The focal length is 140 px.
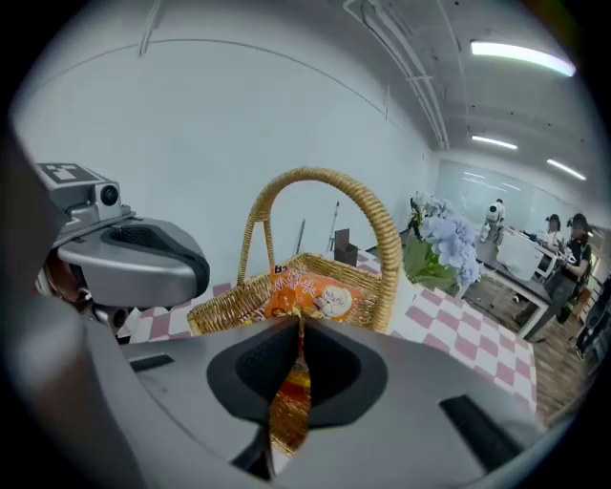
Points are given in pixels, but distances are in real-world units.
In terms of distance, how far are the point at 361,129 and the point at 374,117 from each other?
14.04 inches

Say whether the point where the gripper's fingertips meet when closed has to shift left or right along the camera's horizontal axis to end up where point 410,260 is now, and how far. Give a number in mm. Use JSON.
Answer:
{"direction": "right", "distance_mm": 201}

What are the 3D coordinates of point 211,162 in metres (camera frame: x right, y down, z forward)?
(-0.552, -0.489, 0.714)

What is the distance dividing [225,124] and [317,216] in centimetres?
103.0

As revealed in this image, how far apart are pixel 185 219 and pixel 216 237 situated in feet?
0.769

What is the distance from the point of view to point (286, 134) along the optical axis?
0.895 meters

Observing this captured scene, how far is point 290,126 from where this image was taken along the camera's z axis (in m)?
0.882

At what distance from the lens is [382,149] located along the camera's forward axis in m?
1.554

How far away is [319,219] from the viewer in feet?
4.529

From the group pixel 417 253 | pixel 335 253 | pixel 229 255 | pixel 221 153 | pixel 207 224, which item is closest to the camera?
pixel 417 253

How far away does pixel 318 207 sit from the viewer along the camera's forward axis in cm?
132.2

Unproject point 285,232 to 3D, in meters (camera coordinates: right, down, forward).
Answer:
(-0.147, -0.098, 1.226)

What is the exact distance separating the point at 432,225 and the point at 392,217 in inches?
106.34

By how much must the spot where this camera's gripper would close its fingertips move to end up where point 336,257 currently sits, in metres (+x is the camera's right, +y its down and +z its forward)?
(0.137, -0.001, 0.441)

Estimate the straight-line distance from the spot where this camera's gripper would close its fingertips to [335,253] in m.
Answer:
0.465

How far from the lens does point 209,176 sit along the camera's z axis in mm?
740

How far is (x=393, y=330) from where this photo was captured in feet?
1.022

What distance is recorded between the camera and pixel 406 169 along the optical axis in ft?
7.035

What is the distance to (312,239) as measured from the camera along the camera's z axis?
1.435 m

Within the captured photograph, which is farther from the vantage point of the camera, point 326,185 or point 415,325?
point 326,185

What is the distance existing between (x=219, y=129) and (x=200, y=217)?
558mm

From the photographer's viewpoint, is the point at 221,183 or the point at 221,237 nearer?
the point at 221,183

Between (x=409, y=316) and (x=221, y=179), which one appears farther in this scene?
(x=221, y=179)

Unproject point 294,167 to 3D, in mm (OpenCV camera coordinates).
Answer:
(-66, -592, 1037)

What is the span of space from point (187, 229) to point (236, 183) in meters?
0.435

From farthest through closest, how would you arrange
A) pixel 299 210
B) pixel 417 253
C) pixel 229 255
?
pixel 299 210
pixel 229 255
pixel 417 253

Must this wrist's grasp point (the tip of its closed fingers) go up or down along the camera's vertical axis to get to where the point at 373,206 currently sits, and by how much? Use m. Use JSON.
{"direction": "up", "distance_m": 0.075}
